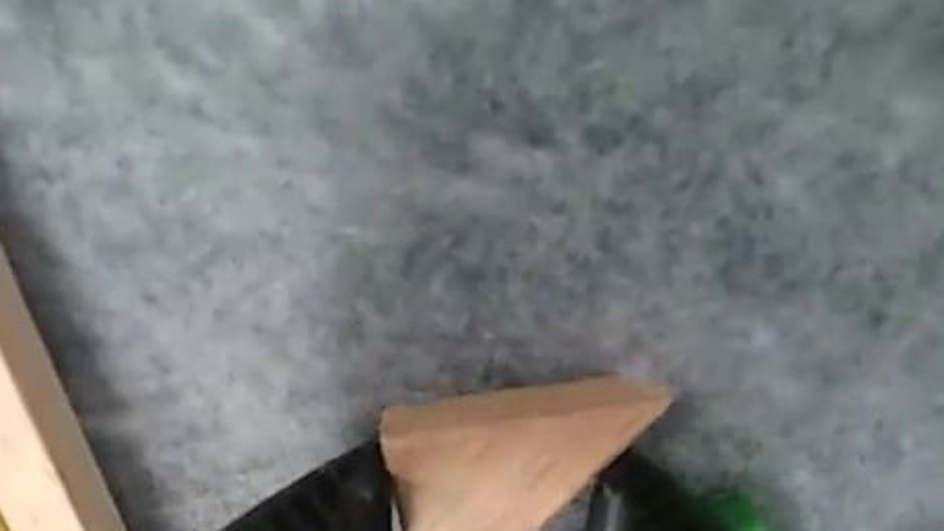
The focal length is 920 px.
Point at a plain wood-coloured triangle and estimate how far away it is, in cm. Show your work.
Pixel: (487, 466)
Endpoints: (440, 401), (552, 515)
Span in pixels = √((552 − 440)² + (515 − 401)²) = 160 px
Physical span ≈ 1.9 cm
Distance = focal length × physical span ÷ span in pixels = 920 × 1.9 ÷ 160 = 10.9 cm
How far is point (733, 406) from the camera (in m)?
0.12
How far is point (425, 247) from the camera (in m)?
0.11
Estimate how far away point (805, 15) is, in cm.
9.4
